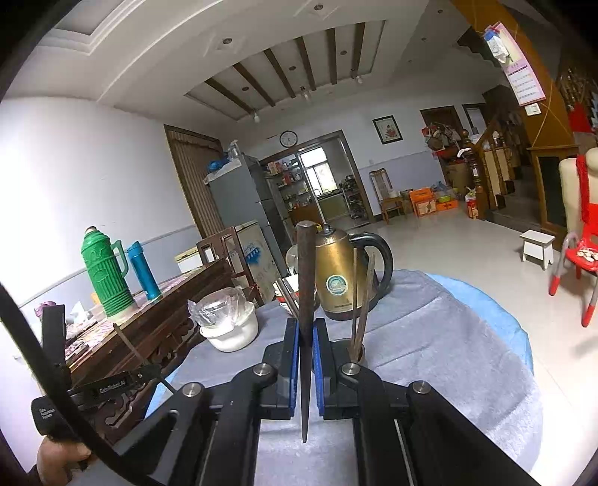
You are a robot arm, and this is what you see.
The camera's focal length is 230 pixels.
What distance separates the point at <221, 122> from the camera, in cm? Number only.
322.4
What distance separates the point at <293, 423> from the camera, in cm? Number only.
31.2
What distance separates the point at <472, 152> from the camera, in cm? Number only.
206.6
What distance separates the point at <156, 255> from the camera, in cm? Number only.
180.1
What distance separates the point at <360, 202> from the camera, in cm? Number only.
486.5
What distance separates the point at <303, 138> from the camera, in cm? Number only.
424.0
